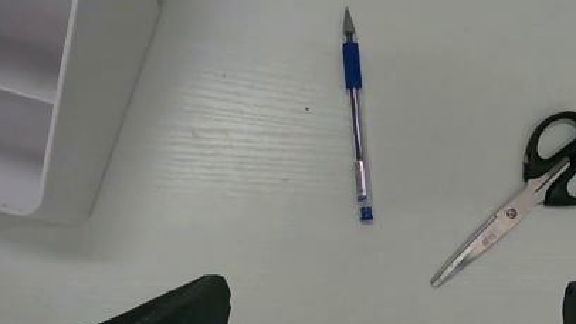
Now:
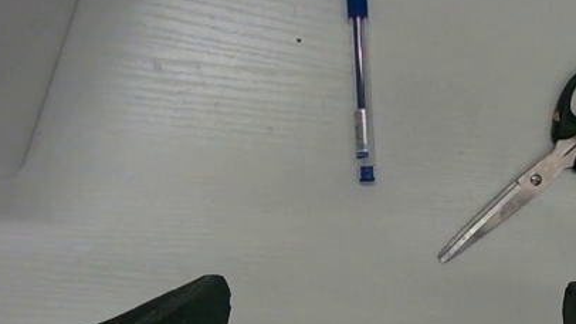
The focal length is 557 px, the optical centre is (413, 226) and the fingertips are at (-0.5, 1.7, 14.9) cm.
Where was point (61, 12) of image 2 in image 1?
[122, 96]
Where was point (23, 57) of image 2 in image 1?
[95, 130]
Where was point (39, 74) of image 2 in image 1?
[104, 143]
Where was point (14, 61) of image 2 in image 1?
[89, 133]
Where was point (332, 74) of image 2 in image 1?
[335, 134]
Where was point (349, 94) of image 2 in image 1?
[350, 149]
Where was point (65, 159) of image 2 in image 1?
[121, 210]
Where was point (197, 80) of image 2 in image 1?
[226, 143]
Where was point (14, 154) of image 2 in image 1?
[83, 207]
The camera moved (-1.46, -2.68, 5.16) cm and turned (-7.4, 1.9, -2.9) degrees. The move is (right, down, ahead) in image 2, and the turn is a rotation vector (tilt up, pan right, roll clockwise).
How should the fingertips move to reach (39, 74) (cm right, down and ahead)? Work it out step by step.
Match in image 1: (104, 143)
Lens distortion: small, but the parallax is too slight for a reliable depth
Estimated depth ≈ 23.2 cm
Right of the camera ≈ -15.8 cm
Down from the camera ≈ -6.4 cm
Offset = (right, down, depth) − fingertips = (-15.8, -6.4, 23.2) − (-0.5, 1.7, 14.9) = (-15.3, -8.1, 8.3) cm
Between the fingers? no
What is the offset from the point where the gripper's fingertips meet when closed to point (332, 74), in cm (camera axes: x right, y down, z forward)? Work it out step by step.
Match in image 1: (335, 134)
Lens distortion: small
With the camera's turn undone = (335, 134) rotated by (7.4, -1.9, 2.9) degrees = (320, 53)
Shift in y = 53 − 74 = -21 px
Pixels from centre = 53 − 226 = -173 px
Depth = (focal length × move down − pixels from centre × move ahead) ÷ shift = (557 × (-2.68) − (-173) × 5.16) ÷ (-21) = (-1492.76 − (-892.68)) ÷ (-21) = -600.08 ÷ (-21) = 28.6 cm
Right of the camera = (x − centre x) × depth ÷ focal length = (332 − 413) × 28.6 ÷ 557 = -4.2 cm
Down from the camera = (y − centre y) × depth ÷ focal length = (74 − 226) × 28.6 ÷ 557 = -7.8 cm
Offset = (right, down, depth) − fingertips = (-4.2, -7.8, 28.6) − (-0.5, 1.7, 14.9) = (-3.7, -9.5, 13.7) cm
Between the fingers? no
